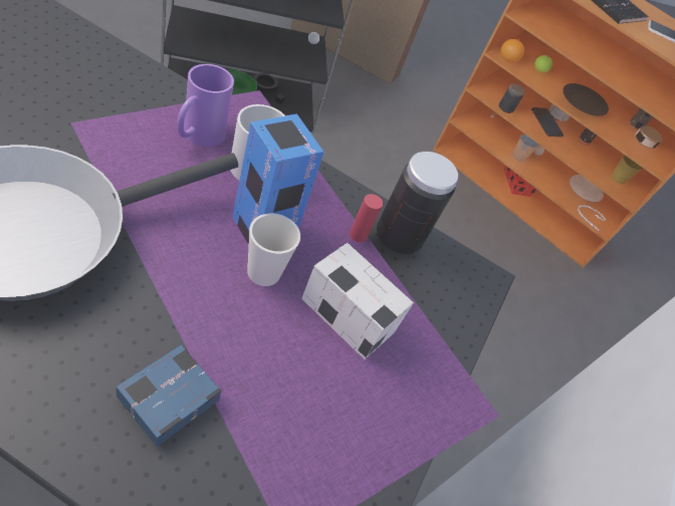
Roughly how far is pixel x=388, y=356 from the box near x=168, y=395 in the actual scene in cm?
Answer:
28.8 cm
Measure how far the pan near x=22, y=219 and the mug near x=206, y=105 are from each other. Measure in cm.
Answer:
29.5 cm
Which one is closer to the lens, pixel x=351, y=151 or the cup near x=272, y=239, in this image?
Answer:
the cup near x=272, y=239
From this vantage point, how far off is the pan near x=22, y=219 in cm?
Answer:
77.9 cm
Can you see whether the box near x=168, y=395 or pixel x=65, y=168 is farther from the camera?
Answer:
pixel x=65, y=168
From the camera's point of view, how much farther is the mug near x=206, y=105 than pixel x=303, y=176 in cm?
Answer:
12.8 cm
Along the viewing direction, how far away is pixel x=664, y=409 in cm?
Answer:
69.9 cm
